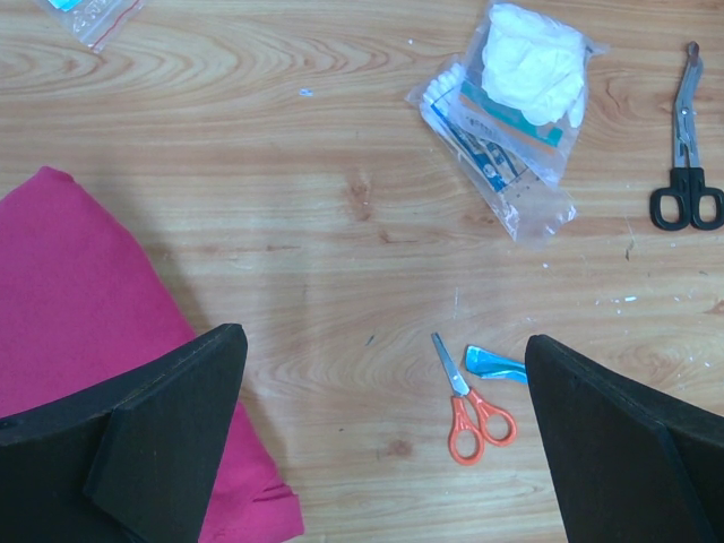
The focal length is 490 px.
- How far across, left or right, is the pink cloth at column 39, row 311 from the jaws? Answer in inches.
- left: 7.0 in
- In the approach direction, what's the distance between the fingertips and the pink cloth at column 39, row 311? Answer in inches.
- 2.4 in
